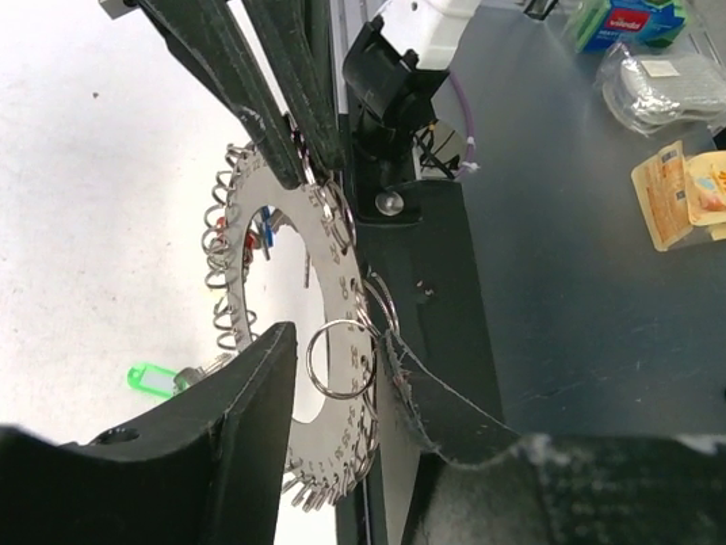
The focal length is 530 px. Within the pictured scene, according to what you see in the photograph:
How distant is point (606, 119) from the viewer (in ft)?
2.271

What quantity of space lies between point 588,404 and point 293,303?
30.1cm

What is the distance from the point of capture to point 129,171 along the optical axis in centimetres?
53.1

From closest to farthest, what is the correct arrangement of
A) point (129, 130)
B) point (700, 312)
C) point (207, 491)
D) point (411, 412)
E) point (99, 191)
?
point (207, 491)
point (411, 412)
point (99, 191)
point (129, 130)
point (700, 312)

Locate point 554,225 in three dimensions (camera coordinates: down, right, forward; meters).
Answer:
(-0.052, 0.215, 0.601)

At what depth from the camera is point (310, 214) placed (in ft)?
0.555

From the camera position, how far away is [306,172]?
157 millimetres

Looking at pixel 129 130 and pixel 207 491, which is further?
pixel 129 130

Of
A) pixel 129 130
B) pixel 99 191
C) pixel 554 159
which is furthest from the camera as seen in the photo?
pixel 554 159

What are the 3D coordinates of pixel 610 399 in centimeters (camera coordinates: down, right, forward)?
(12.4, 24.2, 52.2)

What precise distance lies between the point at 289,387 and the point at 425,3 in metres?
0.395

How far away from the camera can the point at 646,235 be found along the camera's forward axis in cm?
62.1

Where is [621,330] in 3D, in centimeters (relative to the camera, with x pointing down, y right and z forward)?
(6.0, 27.0, 55.9)

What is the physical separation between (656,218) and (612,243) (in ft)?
0.189

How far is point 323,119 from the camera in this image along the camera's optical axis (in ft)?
0.488

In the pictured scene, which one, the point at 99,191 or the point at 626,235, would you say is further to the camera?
the point at 626,235

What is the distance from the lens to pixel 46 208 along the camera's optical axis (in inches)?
19.58

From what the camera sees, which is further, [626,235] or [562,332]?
[626,235]

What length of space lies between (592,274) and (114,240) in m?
0.493

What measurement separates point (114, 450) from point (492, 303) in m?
0.508

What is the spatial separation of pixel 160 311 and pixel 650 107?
0.599 metres

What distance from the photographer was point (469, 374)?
50.5 cm

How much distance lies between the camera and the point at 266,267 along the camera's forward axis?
514 mm
